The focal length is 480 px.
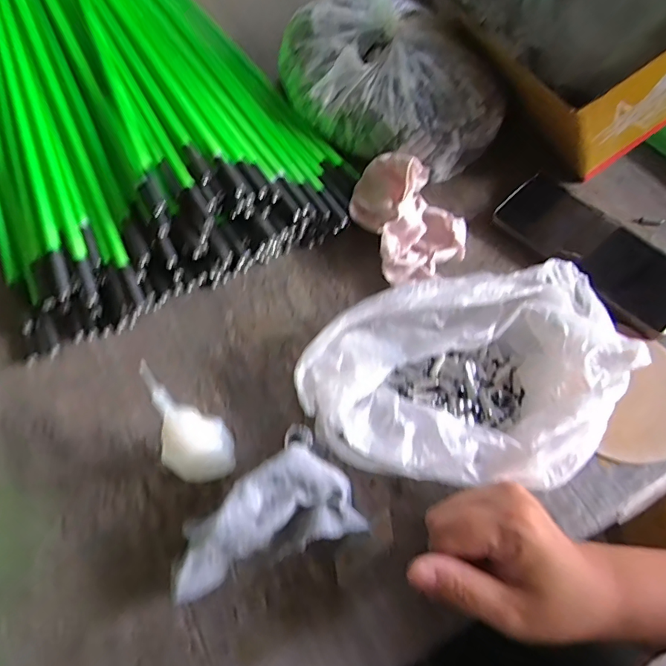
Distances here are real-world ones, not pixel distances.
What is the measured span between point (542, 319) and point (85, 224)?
333mm

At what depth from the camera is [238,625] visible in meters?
0.28

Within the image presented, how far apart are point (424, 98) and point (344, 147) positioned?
0.260 ft

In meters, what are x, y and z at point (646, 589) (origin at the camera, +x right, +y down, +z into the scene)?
(0.170, 0.139, 0.263)

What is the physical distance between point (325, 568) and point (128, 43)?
1.522 feet

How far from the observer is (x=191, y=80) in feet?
1.41

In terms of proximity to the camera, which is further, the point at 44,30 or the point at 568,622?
the point at 44,30

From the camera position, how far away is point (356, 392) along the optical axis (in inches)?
12.37

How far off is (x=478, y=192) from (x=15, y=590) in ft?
1.46

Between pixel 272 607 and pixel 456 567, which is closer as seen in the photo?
pixel 456 567

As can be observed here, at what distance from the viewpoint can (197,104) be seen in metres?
0.41

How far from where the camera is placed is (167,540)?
299 mm

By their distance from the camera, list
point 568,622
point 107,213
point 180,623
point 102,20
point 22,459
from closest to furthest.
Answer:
point 568,622
point 180,623
point 22,459
point 107,213
point 102,20

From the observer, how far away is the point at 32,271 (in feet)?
1.17

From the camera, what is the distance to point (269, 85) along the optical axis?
461mm

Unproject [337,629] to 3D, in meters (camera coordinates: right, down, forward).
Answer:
(0.003, 0.171, 0.279)

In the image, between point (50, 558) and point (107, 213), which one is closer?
point (50, 558)

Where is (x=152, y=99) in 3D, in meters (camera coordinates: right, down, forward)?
(-0.148, -0.191, 0.396)

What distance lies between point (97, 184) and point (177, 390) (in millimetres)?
173

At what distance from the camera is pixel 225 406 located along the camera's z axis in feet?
1.11

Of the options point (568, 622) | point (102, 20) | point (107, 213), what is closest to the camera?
point (568, 622)

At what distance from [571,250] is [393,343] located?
30.7cm

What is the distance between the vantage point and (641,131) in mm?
390
